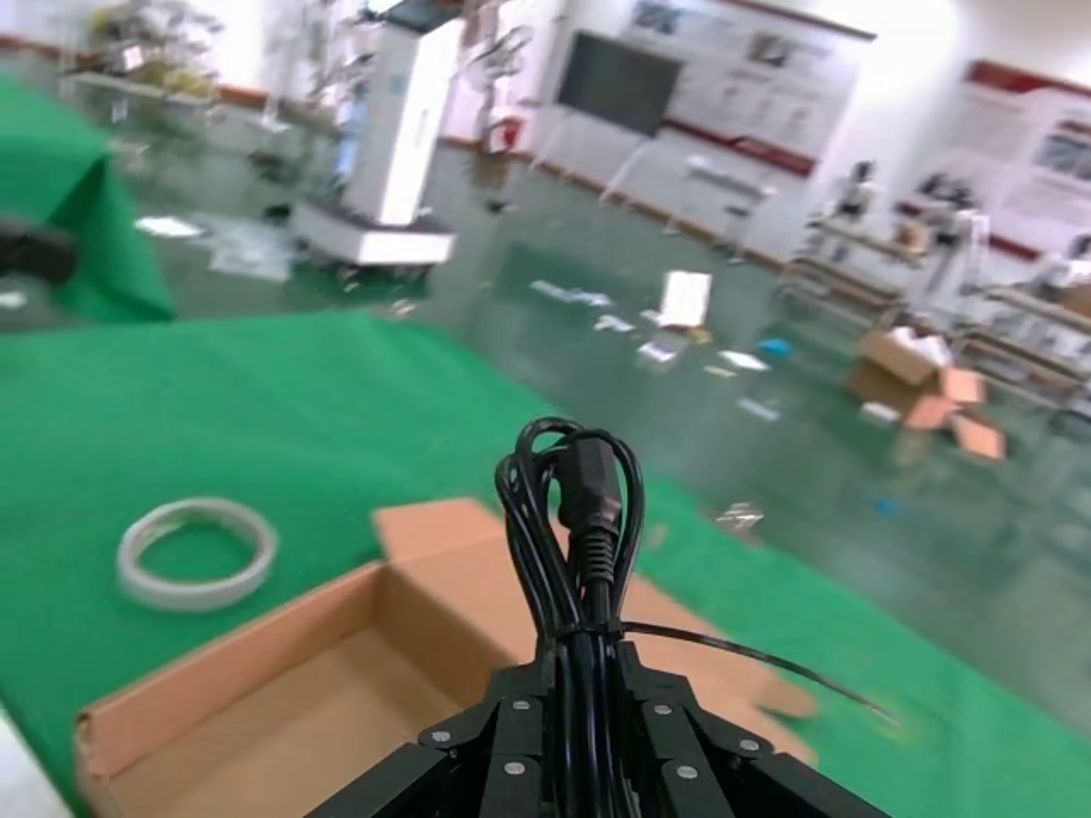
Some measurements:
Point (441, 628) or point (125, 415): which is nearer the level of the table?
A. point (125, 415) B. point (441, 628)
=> A. point (125, 415)
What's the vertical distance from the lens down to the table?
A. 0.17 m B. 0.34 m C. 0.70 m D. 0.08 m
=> B. 0.34 m
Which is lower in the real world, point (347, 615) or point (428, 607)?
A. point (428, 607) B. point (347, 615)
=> B. point (347, 615)
